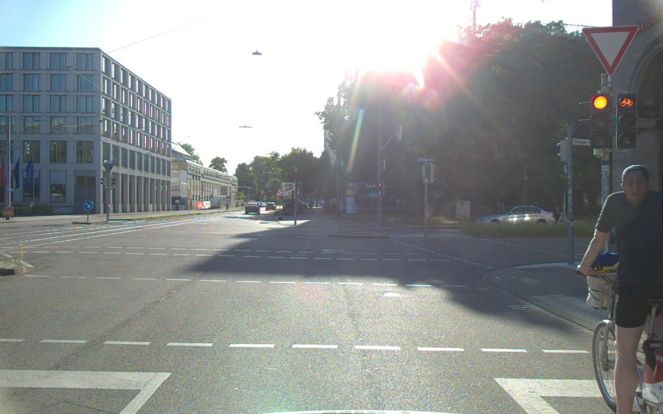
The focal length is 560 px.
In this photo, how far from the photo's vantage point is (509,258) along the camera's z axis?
55.0ft

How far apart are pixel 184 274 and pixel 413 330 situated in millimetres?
6613

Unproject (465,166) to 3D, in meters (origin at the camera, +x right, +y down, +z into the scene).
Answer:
(10.67, -2.92, 46.15)

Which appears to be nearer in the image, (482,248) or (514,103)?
(482,248)

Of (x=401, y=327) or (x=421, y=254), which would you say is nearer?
(x=401, y=327)

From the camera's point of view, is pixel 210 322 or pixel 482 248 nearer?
pixel 210 322

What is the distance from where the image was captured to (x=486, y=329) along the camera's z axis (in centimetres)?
730

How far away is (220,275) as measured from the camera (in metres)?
12.2

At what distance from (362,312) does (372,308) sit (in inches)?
11.5

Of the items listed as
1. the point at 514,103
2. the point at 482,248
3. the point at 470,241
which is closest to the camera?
the point at 482,248

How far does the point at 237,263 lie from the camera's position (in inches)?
570

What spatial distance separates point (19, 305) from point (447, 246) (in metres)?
15.1

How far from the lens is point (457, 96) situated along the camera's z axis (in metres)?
44.9

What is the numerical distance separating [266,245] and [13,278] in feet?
32.9

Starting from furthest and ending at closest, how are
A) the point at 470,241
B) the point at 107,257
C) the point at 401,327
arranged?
the point at 470,241, the point at 107,257, the point at 401,327

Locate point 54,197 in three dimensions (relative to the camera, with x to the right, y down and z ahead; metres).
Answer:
(-37.97, -0.77, 74.86)

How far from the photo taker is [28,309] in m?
7.96

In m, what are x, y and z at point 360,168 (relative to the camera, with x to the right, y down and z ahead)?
(1.95, -2.73, 45.83)

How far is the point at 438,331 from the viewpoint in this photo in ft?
23.2

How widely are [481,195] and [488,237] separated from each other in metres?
54.7

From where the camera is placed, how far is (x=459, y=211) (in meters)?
47.1

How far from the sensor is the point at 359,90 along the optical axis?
5169cm

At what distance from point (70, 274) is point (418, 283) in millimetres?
7273
